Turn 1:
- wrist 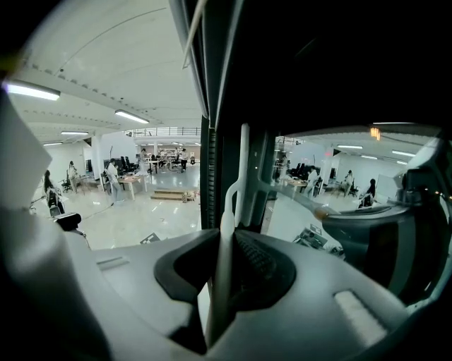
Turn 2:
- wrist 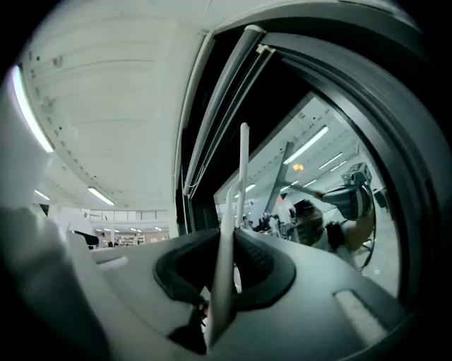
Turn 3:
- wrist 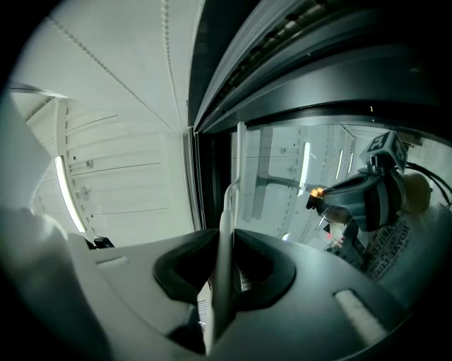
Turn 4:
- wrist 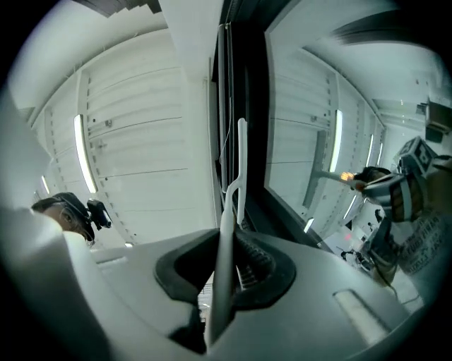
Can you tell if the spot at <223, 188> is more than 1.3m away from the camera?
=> no
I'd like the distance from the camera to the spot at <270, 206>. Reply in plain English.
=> The distance from the camera to the spot at <270, 206> is 0.400m.
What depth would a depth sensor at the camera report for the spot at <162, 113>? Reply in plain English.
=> The spot at <162, 113> has a depth from the camera of 1.154m.
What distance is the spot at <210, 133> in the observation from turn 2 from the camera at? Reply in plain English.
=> From the lens, the spot at <210, 133> in the observation from turn 2 is about 0.296m away.
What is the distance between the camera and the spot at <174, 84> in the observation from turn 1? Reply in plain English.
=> The estimated depth of the spot at <174, 84> in the observation from turn 1 from the camera is 1.328m.
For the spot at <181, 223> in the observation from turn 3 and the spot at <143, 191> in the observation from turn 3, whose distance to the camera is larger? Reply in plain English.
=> Of the spot at <181, 223> in the observation from turn 3 and the spot at <143, 191> in the observation from turn 3, the one with the larger depth is the spot at <181, 223> in the observation from turn 3.
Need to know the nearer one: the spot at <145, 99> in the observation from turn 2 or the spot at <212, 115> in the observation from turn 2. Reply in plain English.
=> For the spot at <145, 99> in the observation from turn 2 versus the spot at <212, 115> in the observation from turn 2, closer to the camera is the spot at <212, 115> in the observation from turn 2.
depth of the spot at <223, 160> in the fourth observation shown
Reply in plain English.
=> The spot at <223, 160> in the fourth observation shown appears at a camera distance of 0.470m.
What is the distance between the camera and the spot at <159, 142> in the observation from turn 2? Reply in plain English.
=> The camera sees the spot at <159, 142> in the observation from turn 2 at a depth of 1.370m.
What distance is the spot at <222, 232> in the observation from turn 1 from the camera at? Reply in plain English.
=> The distance between the lens and the spot at <222, 232> in the observation from turn 1 is 0.106m.
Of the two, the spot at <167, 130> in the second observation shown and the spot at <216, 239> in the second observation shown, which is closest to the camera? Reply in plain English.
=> Of the spot at <167, 130> in the second observation shown and the spot at <216, 239> in the second observation shown, the shallower in depth is the spot at <216, 239> in the second observation shown.
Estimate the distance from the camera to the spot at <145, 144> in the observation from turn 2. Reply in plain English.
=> The photo places the spot at <145, 144> in the observation from turn 2 at a depth of 1.358m.
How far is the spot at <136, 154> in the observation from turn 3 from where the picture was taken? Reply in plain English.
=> From where the picture was taken, the spot at <136, 154> in the observation from turn 3 is about 1.175m away.
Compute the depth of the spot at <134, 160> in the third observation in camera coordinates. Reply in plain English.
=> The spot at <134, 160> in the third observation appears at a camera distance of 1.183m.
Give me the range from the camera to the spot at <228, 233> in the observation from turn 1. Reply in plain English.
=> The estimated depth of the spot at <228, 233> in the observation from turn 1 from the camera is 0.105m.
